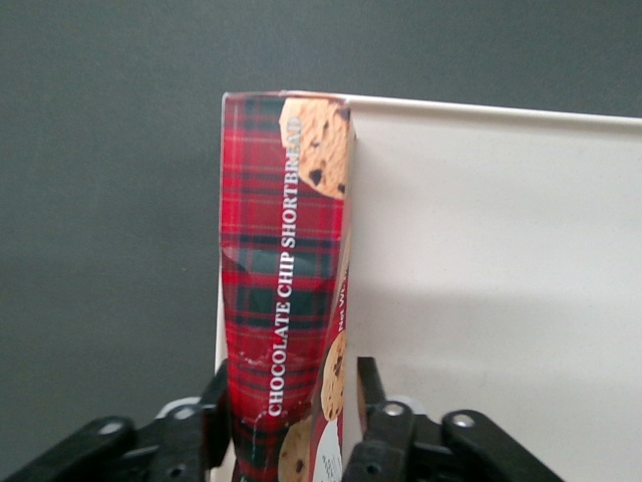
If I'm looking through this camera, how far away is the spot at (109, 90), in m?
0.203 metres
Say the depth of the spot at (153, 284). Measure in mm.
214 millimetres
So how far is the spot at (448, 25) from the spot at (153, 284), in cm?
20.7 centimetres
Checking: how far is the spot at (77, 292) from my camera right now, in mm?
215 millimetres
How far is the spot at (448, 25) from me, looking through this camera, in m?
0.196 metres
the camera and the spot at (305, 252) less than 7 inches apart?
yes
